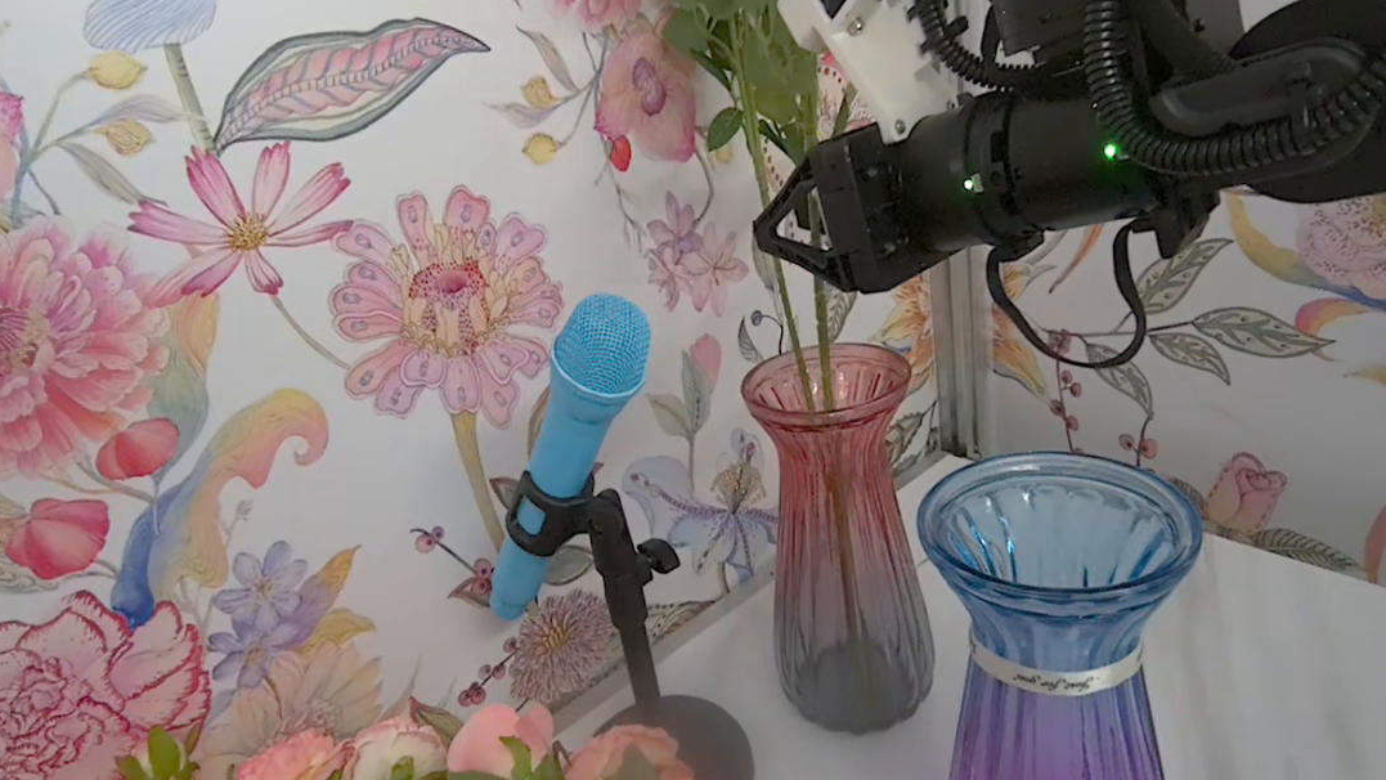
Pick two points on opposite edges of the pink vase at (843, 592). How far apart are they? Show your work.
Physical size ≈ 22.6 cm
Opposite edges: (823, 346), (855, 732)
Size in pixels = sqrt((855 - 823)^2 + (732 - 346)^2) = 387 px
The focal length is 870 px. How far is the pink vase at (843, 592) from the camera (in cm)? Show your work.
Distance = focal length * physical size / size in pixels = 870 * 22.6 / 387 = 50.8 cm
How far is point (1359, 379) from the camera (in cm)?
61.1
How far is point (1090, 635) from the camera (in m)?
0.310
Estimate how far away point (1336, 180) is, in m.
0.258
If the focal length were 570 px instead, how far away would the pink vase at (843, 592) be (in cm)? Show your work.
Distance = focal length * physical size / size in pixels = 570 * 22.6 / 387 = 33.3 cm
